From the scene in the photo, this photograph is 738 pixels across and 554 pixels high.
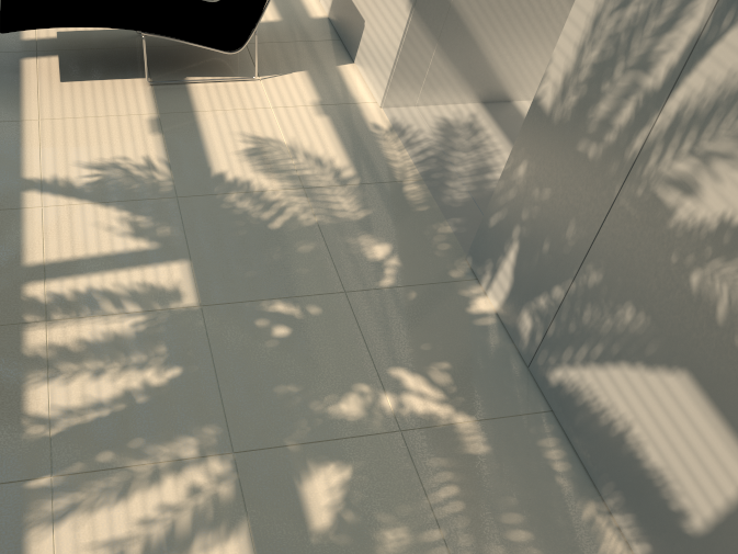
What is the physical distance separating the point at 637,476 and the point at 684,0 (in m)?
2.04

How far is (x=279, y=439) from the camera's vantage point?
450 centimetres

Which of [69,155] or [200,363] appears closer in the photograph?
[200,363]

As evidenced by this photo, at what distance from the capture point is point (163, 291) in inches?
211

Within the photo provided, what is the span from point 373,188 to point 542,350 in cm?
196

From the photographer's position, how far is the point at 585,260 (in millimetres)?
4701

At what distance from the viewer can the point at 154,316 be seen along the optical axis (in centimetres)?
517

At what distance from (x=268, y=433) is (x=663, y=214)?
2.05 metres

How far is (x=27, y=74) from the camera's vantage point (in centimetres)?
737

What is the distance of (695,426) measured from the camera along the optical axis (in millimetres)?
3851

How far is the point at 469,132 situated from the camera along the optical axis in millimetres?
7174

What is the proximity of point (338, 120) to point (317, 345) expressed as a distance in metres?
2.55

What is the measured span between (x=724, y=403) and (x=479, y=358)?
62.7 inches

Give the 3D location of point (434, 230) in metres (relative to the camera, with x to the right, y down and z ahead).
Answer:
(0.41, -0.28, 6.08)

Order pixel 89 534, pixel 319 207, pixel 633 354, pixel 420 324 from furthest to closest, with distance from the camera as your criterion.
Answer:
pixel 319 207, pixel 420 324, pixel 633 354, pixel 89 534

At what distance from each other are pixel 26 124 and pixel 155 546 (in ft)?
12.6

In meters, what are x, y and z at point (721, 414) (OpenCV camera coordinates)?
(1.38, 0.54, 3.73)

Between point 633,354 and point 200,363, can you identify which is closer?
point 633,354

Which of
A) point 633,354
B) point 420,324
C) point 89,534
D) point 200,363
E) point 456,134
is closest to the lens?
point 89,534

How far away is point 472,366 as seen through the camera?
505 cm

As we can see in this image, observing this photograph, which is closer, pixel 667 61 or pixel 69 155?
pixel 667 61

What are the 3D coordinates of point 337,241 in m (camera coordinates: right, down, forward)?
(-0.19, -0.20, 5.89)

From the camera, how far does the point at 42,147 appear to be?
21.4 feet
